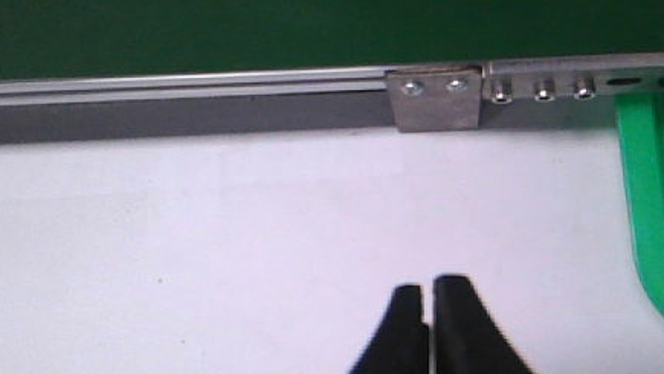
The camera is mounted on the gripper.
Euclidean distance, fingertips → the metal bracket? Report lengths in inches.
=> ~6.2 inches
